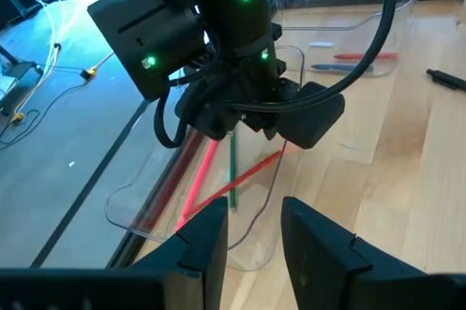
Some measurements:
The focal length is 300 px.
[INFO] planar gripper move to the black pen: 26.2 cm right; 2.1 cm up
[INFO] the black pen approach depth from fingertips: 29.1 cm
